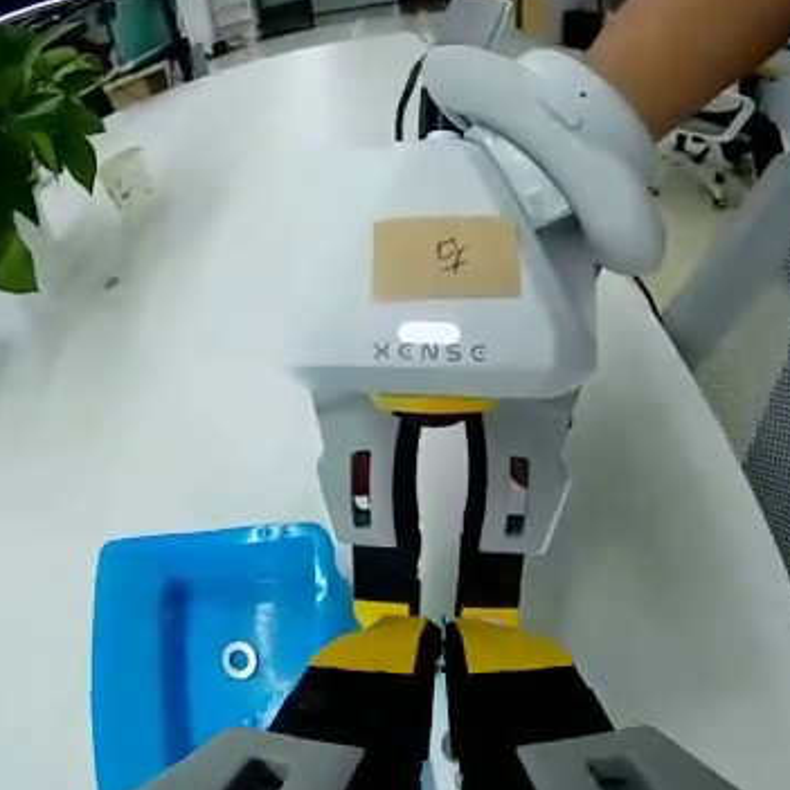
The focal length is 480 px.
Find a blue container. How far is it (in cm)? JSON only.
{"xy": [210, 622], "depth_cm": 20.8}
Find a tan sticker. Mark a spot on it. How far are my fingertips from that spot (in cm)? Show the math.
Where the fingertips would meet: at (450, 626), depth ≈ 11.6 cm
Tan sticker: at (424, 255), depth ≈ 7.8 cm
Ahead = object depth − fingertip depth = 7.8 − 11.6 = -3.8 cm
Right of the fingertips ≈ -0.6 cm
Down from the fingertips ≈ -8.4 cm
Straight-line distance = √(ahead² + right² + down²) = √((-3.8)² + (-0.6)² + (-8.4)²) = 9.2 cm
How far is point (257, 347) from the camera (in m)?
0.327
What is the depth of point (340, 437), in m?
0.153
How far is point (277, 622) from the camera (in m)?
0.209
